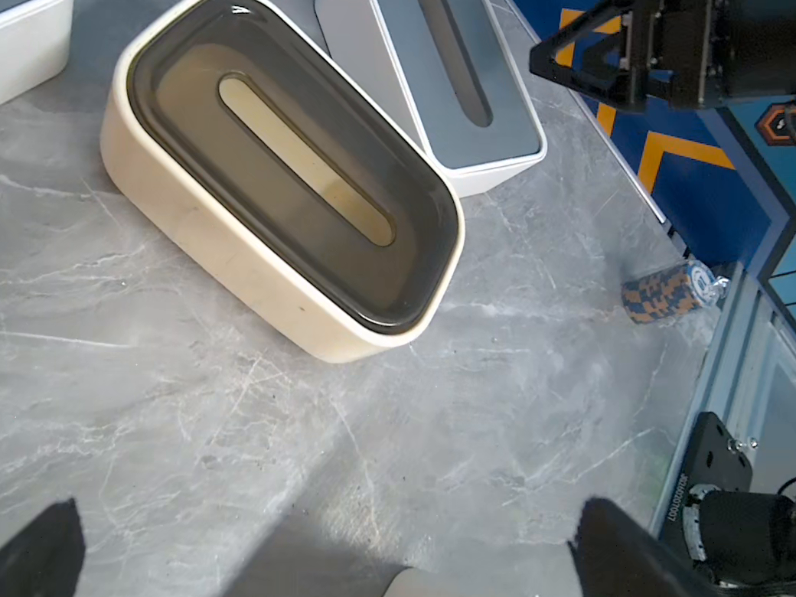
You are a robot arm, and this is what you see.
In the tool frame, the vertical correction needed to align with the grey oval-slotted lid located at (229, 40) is 5.2 cm up.
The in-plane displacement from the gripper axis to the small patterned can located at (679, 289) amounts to 29.1 cm right and 14.4 cm down.
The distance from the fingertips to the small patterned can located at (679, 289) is 44.6 cm.
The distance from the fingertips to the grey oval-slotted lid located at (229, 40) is 23.8 cm.
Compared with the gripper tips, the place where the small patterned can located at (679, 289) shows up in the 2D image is higher.
